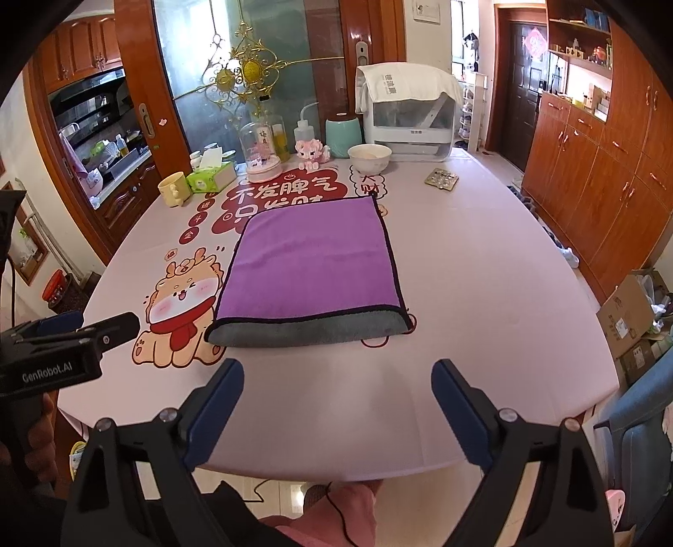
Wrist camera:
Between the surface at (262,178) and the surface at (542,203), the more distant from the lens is the surface at (542,203).
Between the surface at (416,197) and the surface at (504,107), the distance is 3.157 metres.
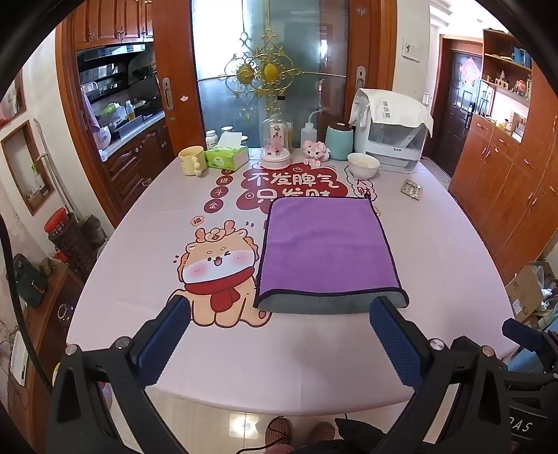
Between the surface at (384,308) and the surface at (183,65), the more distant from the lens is the surface at (183,65).
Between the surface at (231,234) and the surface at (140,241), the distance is 0.257 metres.
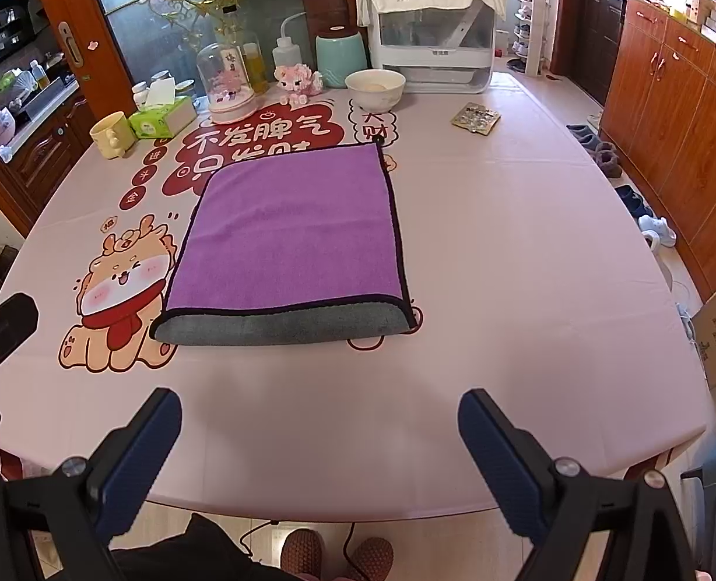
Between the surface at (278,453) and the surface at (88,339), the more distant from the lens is the surface at (88,339).
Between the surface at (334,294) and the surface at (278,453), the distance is 0.181 metres.
